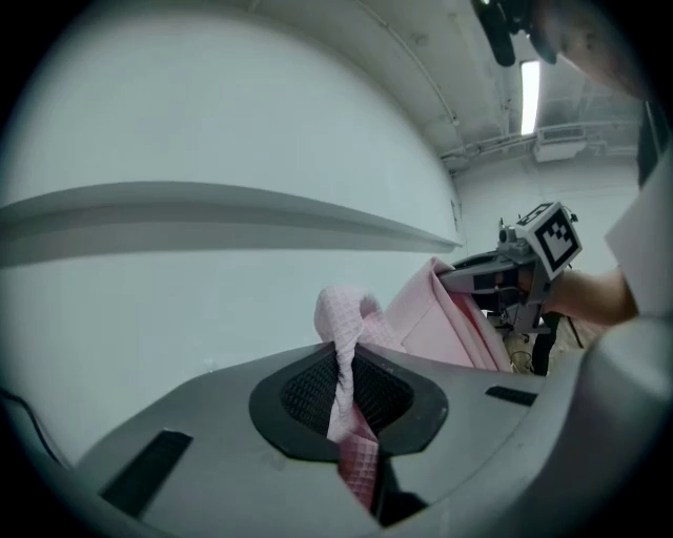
Q: Could you estimate how far the surface at (393, 275) is from the camera? No need to be exact.
A: around 1106 mm
Q: How far is the surface at (286, 233) from the surface at (393, 275)? No need to be exact.
A: around 804 mm
Q: The surface at (457, 168) is less than 4400 mm from camera, true?
A: yes
Q: Order the surface at (463, 230) and the surface at (337, 231) by distance to the camera: which is closest?
A: the surface at (337, 231)
